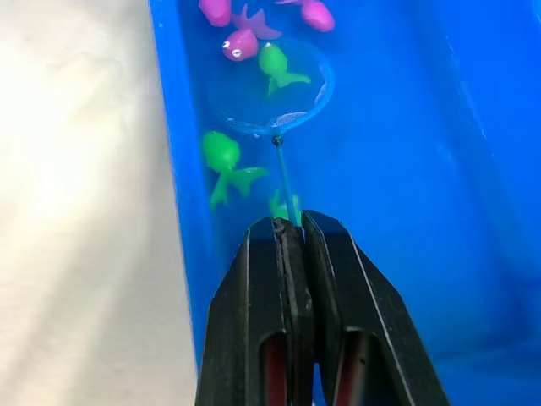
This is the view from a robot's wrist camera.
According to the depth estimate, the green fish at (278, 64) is 177 mm from the camera.
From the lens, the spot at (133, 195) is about 195 mm away.
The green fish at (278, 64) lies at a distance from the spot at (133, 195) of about 110 mm.
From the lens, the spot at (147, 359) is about 173 mm away.
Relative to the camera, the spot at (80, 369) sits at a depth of 167 mm.
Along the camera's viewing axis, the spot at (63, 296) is 175 mm out.
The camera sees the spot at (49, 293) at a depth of 174 mm.
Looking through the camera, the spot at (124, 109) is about 210 mm away.
